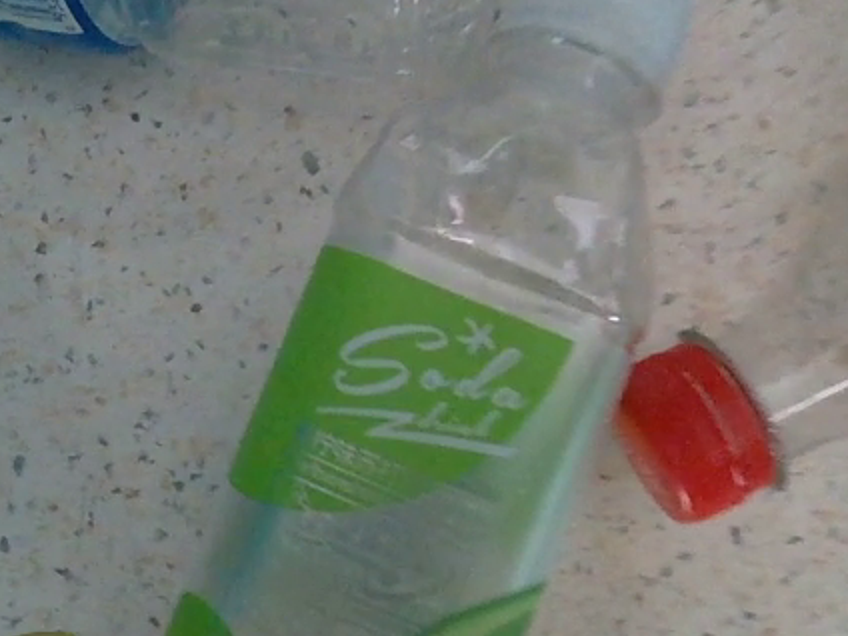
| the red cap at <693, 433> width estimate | 2.3 cm |
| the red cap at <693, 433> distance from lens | 12.8 cm |
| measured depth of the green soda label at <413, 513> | 11.4 cm |
